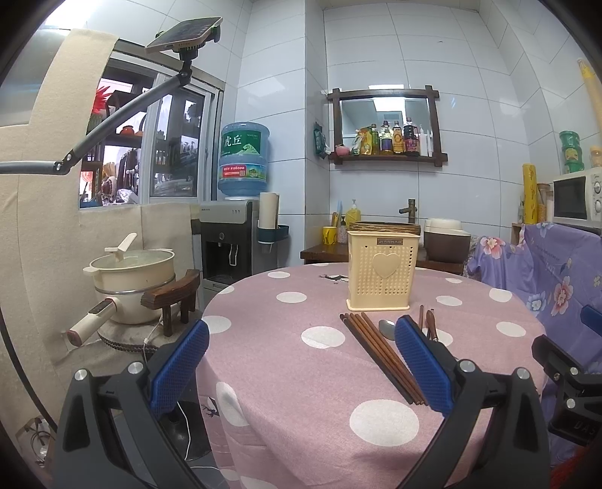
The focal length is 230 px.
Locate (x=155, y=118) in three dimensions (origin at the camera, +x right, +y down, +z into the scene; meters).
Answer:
(-0.705, -0.649, 0.805)

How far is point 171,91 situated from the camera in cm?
24.1

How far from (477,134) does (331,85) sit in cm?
109.8

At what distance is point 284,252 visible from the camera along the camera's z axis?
128.3 centimetres

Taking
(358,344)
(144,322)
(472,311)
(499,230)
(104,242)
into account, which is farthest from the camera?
(499,230)

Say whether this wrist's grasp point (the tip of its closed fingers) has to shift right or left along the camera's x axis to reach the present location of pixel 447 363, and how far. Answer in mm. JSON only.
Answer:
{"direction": "right", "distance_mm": 56}

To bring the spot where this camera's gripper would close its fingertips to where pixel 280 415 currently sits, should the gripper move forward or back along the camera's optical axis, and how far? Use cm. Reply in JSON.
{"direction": "forward", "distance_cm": 5.9}

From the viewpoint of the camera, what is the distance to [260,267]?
114.7 centimetres

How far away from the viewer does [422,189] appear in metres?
1.28

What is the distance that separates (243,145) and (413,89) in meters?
1.18

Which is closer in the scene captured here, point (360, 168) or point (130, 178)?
point (130, 178)

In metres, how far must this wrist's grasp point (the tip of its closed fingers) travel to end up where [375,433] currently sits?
0.15

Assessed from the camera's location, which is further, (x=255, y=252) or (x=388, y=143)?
(x=388, y=143)

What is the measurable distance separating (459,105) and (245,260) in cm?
167.8

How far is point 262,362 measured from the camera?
0.28 metres

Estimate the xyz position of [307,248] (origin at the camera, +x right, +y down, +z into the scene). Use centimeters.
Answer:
(3.4, -2.2, 126.7)

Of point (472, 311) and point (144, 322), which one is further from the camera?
point (144, 322)

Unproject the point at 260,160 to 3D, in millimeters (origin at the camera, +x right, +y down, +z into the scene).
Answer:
(-207, -470, 1095)

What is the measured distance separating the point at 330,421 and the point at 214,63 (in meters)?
1.70

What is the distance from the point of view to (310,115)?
116.8 cm

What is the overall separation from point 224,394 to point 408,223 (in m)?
1.30

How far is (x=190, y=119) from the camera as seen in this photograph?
1.05 m

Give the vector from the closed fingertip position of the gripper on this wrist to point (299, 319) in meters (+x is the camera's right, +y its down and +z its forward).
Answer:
(-0.004, 0.089, 0.289)

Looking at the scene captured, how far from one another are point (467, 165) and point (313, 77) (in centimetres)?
113.1

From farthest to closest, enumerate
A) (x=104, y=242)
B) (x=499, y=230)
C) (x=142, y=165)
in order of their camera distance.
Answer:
(x=499, y=230) → (x=142, y=165) → (x=104, y=242)

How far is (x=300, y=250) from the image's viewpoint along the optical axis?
1.24m

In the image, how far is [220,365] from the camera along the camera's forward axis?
0.27 m
